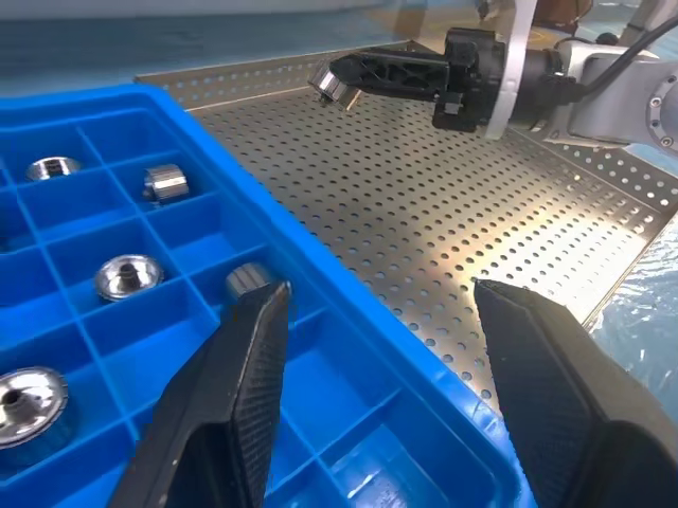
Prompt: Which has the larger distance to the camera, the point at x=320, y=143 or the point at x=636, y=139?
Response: point at x=320, y=143

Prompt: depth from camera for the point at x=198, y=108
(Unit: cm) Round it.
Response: 43

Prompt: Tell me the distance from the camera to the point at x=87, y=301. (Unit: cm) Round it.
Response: 23

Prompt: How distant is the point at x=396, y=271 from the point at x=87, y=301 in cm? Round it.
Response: 20

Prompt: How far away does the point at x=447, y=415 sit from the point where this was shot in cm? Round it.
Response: 18

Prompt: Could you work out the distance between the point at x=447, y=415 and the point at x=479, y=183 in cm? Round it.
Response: 30

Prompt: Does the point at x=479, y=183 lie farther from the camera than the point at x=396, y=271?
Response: Yes

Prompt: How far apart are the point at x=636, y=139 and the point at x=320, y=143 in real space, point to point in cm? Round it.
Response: 27

